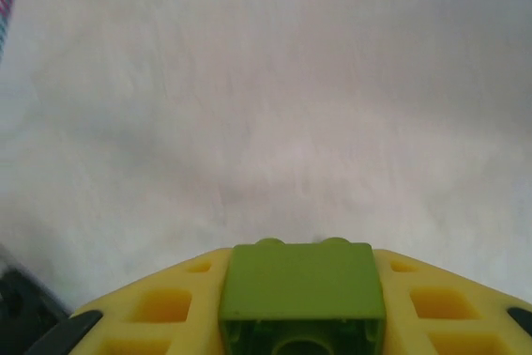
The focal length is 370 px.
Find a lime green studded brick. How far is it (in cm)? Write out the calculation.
Position in the image: (296, 299)
Edges: (221, 296), (382, 296)
Span in the image = 382 − 221 = 161 px
True span ≈ 3.0 cm
Depth = focal length × true span ÷ span in the image = 370 × 3.0 ÷ 161 = 6.9 cm
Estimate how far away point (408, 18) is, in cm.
22.8
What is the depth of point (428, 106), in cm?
21.8
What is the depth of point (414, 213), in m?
0.216
